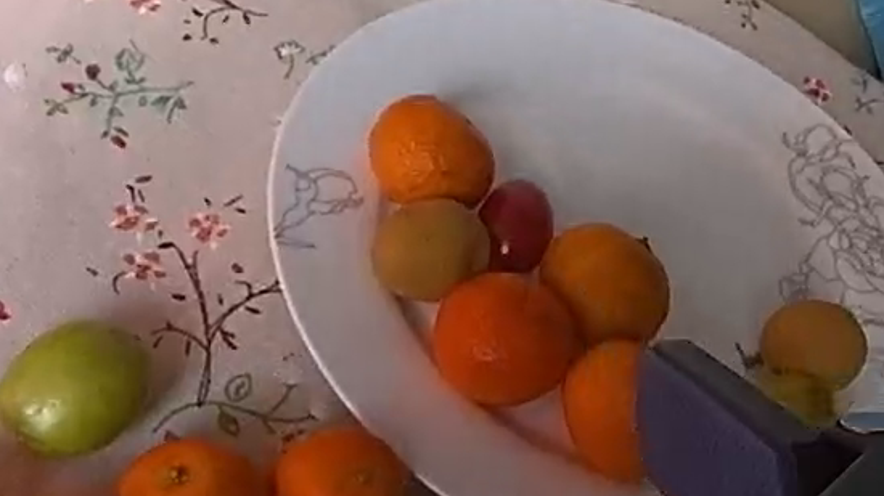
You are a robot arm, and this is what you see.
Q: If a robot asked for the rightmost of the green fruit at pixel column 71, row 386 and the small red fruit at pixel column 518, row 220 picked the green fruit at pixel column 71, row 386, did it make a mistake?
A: yes
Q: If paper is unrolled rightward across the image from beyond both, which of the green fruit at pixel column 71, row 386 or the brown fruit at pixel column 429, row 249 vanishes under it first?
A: the green fruit
